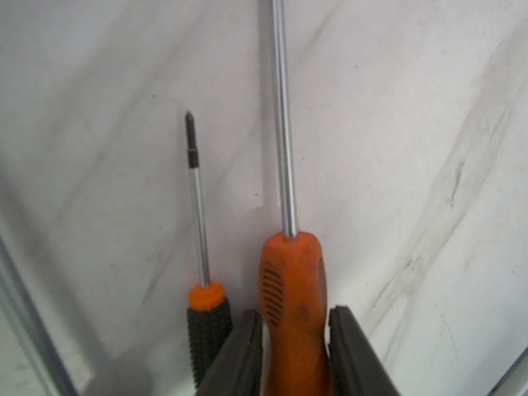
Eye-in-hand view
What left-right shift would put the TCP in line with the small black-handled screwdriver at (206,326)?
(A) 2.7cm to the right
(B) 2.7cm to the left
B
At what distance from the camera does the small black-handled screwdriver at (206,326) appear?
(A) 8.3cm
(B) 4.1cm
A
